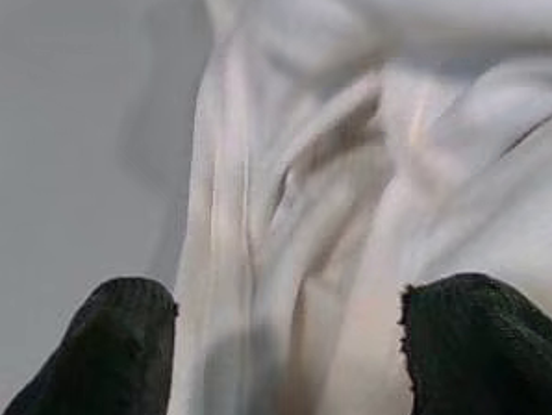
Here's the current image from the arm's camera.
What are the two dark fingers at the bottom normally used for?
They are normally used for gripping and picking things up.
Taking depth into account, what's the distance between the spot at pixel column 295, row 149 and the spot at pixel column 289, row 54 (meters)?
0.024 metres.
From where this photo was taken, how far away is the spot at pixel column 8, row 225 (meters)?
0.223 metres.
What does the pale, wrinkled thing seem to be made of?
Soft fabric
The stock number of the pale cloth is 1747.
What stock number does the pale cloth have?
1747
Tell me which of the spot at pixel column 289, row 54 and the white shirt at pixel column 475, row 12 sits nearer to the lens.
The white shirt at pixel column 475, row 12.
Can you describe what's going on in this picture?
A pale, wrinkled piece of cloth fills the middle and right of the view, against a plain grey surface. Two dark gripper fingers reach in from the lower left and lower right corners. Soft shadows fall across the scene.
